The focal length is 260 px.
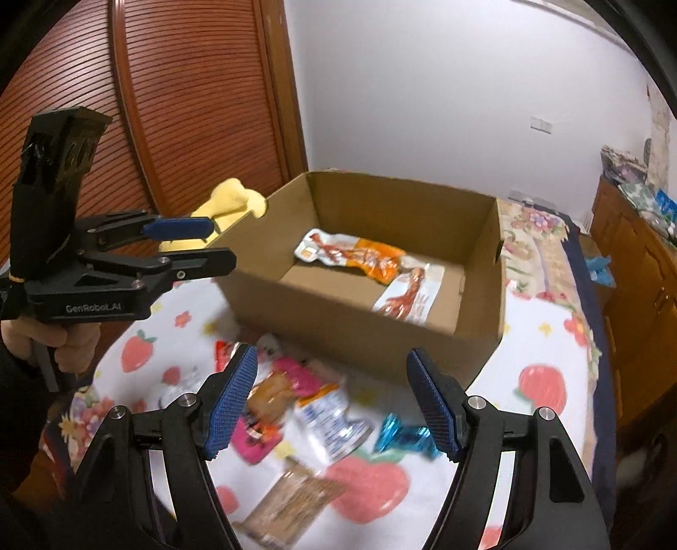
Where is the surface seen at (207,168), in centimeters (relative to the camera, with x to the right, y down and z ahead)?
(-48.8, -43.8, 86.7)

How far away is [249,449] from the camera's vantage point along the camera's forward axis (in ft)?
0.667

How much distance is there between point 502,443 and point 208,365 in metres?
0.333

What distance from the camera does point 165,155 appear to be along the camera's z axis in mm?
688

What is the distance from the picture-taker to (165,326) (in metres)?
0.358

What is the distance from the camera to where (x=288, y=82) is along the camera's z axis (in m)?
1.667

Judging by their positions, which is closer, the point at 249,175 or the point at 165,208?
the point at 165,208

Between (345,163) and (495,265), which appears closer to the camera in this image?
(495,265)

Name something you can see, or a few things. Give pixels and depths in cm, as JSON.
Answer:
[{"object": "yellow plush toy", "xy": [233, 199], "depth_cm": 72.1}, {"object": "blue wrapper", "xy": [406, 436], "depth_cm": 20.1}, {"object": "open cardboard box", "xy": [364, 334], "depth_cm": 21.1}, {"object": "pink pack", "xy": [292, 379], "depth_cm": 24.9}, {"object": "orange-and-white snack pouch", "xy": [356, 252], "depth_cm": 40.1}, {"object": "brown bar", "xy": [292, 499], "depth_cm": 16.3}]

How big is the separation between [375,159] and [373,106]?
45.9 cm

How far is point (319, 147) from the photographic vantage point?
214.4 centimetres

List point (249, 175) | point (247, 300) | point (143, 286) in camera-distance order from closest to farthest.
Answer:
1. point (143, 286)
2. point (247, 300)
3. point (249, 175)

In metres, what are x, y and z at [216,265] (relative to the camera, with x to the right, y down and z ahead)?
(-0.073, -0.009, 0.152)

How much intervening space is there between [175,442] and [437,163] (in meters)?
2.137

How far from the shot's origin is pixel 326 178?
40.0 centimetres

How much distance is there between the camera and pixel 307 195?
421mm

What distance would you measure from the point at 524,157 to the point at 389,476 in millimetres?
2072

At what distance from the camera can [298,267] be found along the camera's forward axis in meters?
0.419
